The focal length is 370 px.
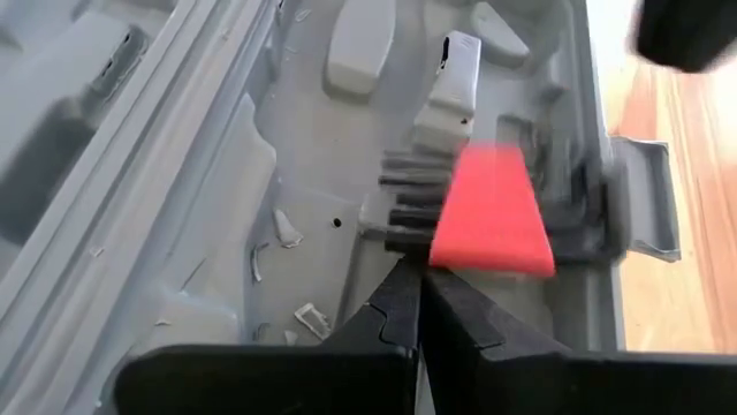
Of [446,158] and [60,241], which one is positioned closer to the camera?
[60,241]

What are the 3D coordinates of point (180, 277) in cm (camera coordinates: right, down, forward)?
(-4.9, 1.7, 9.5)

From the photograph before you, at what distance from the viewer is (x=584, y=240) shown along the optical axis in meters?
0.123

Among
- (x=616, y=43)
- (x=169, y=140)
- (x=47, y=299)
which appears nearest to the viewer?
(x=47, y=299)

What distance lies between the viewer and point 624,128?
14.7 cm

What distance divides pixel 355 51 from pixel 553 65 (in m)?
0.082

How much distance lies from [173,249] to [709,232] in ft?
0.599

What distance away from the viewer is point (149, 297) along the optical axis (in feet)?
0.297

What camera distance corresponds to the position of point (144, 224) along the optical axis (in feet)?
0.299

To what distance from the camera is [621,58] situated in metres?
0.162

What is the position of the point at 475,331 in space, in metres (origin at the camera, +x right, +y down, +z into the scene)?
(0.018, 0.020, 0.063)

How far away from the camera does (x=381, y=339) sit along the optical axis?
0.200 ft

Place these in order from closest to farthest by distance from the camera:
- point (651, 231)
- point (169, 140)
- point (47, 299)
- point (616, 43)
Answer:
1. point (47, 299)
2. point (169, 140)
3. point (651, 231)
4. point (616, 43)

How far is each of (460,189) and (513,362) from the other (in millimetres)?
79

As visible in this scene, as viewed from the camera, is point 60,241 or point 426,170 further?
point 426,170

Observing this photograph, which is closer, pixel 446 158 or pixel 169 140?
pixel 169 140

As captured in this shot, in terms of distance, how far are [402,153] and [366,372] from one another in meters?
0.104

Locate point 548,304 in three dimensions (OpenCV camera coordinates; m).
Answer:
(0.058, 0.031, 0.122)

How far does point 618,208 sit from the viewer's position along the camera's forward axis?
0.123 metres

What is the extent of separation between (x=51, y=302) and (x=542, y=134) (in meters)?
0.159

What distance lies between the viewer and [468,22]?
0.523 ft

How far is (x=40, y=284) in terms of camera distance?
0.082m

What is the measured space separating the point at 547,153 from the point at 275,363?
0.136 meters
